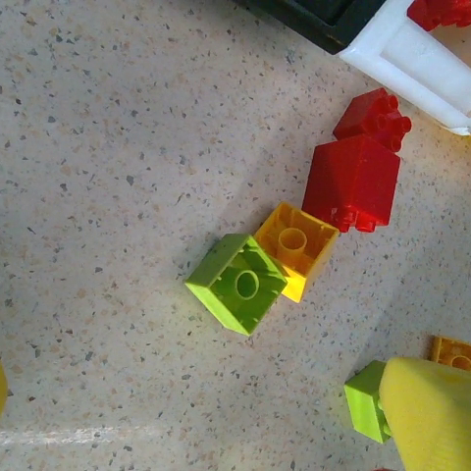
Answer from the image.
between the white bin and the lime green brick at 237,283 which is further from camera white bin
Could you tell me the width of the lime green brick at 237,283? Use cm. Leave out the unit. 3.6
Estimate the distance between the camera and the orange-yellow brick at 296,248. Use cm. Leave out the unit. 18.4
